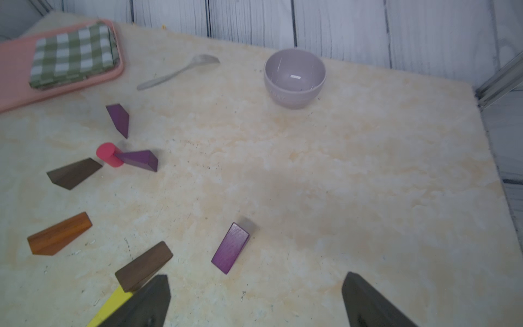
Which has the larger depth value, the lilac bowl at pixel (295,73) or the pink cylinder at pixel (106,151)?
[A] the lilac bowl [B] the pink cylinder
A

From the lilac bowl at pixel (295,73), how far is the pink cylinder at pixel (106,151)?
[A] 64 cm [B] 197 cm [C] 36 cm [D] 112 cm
C

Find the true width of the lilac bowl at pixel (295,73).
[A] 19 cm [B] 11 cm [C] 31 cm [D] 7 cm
B

